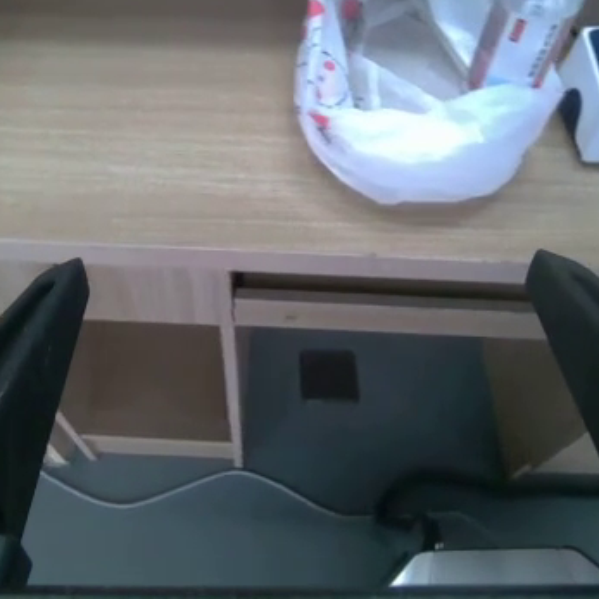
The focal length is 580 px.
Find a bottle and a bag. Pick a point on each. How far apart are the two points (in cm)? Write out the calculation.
Bottle: at (541, 19), depth ≈ 38.0 cm
Bag: at (418, 142), depth ≈ 42.7 cm
Difference across the image ≈ 9.9 cm
Depth difference = 42.7 − 38.0 = 4.7 cm
Distance = √(difference across the image² + depth difference²) = √(9.9² + 4.7²) = 11.0 cm
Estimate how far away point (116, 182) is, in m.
0.488
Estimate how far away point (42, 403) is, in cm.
10.6
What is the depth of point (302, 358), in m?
1.200
